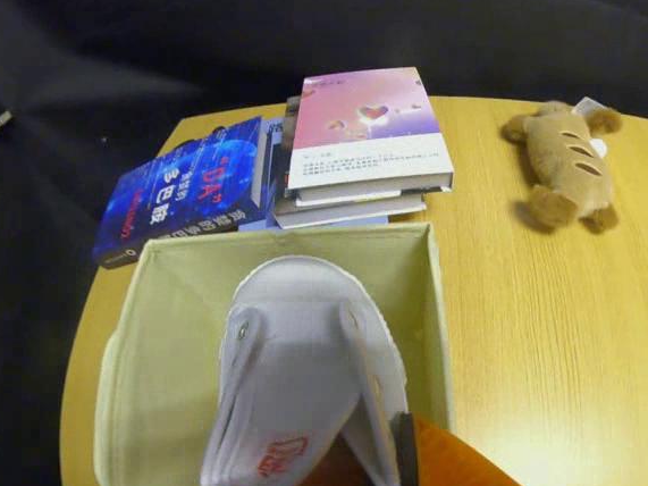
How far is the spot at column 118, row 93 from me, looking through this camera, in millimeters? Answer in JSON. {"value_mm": 665}
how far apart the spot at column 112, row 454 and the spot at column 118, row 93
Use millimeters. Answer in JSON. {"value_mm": 785}
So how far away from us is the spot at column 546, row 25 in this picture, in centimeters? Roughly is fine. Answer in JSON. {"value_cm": 43}
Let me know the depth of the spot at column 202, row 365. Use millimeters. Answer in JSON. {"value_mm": 303}
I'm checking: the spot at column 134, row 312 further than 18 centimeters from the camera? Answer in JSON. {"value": true}
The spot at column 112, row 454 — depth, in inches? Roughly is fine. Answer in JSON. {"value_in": 7}
